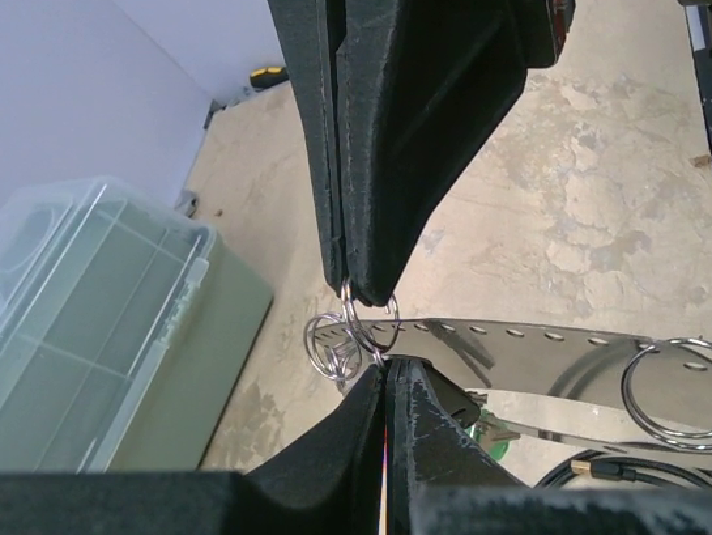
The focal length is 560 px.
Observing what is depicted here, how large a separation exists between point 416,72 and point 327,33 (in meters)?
0.022

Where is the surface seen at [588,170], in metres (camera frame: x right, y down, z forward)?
(0.204, -0.085, 0.472)

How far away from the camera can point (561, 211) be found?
1.531 ft

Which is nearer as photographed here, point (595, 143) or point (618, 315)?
point (618, 315)

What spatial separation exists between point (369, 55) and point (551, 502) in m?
0.104

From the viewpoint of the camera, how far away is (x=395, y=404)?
0.395 ft

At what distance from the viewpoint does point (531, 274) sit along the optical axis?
17.82 inches

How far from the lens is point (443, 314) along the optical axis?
484 millimetres

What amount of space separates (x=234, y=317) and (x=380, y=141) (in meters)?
0.479

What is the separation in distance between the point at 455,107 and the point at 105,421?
44.0 centimetres

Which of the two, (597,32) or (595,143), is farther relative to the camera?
(597,32)

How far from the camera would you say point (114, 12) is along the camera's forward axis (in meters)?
0.891

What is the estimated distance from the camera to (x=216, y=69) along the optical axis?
971mm

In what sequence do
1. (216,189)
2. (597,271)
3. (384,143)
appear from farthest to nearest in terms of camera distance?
(216,189) > (597,271) > (384,143)

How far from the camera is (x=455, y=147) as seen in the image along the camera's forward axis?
0.148 m

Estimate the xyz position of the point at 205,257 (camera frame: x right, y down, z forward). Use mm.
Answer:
(-136, -9, 536)

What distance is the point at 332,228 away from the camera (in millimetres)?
133
